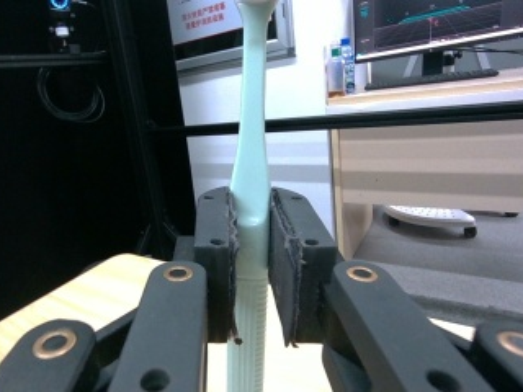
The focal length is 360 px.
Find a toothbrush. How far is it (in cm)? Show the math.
Position in the image: (250, 185)
Edge pixels: (232, 195), (268, 196)
Size in pixels = √((268 − 232)² + (196 − 195)²) = 36 px
Actual size ≈ 1.0 cm
Depth = focal length × actual size / size in pixels = 360 × 1.0 / 36 = 10.0 cm
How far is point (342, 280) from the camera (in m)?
0.07
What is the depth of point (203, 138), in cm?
160.4
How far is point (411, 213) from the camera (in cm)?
171.0
